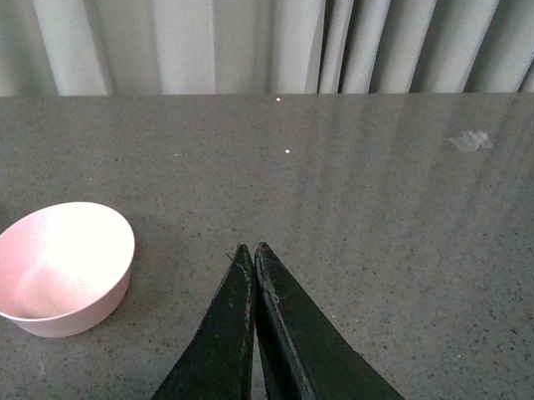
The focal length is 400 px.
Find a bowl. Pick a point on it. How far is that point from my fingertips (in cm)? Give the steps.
Where the fingertips would meet: pixel (252, 254), depth ≈ 10.0 cm
Bowl: pixel (56, 271), depth ≈ 35.1 cm
Forward = object depth - fingertip depth = 35.1 - 10.0 = 25.1 cm
Right of the fingertips ≈ -15.5 cm
Down from the fingertips ≈ 7.1 cm
Total distance = √(forward² + right² + down²) = √(25.1² + (-15.5)² + 7.1²) = 30.3 cm
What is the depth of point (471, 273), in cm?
35.3
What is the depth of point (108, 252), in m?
0.36
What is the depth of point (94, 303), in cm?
28.2
